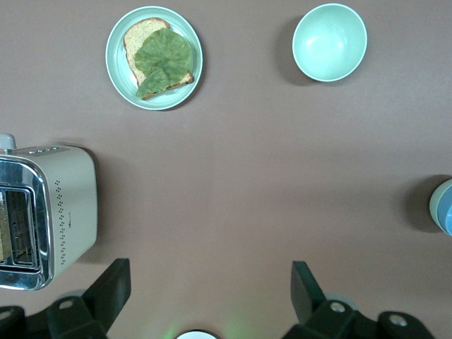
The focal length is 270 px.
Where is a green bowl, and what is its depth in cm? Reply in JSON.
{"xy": [330, 35], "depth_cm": 53.7}
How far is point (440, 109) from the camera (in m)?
0.563
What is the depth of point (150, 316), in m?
0.703
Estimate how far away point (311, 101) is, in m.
0.574
